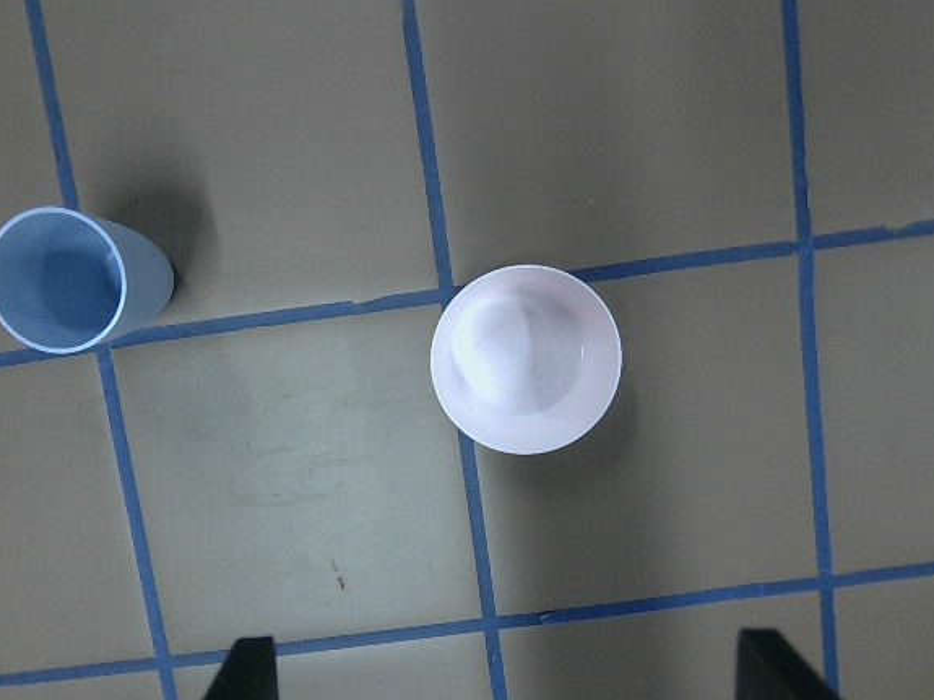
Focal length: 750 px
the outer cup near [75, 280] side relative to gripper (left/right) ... left
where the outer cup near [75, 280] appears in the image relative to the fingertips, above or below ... above
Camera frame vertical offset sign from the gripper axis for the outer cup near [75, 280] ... up
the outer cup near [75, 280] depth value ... 0.490 metres
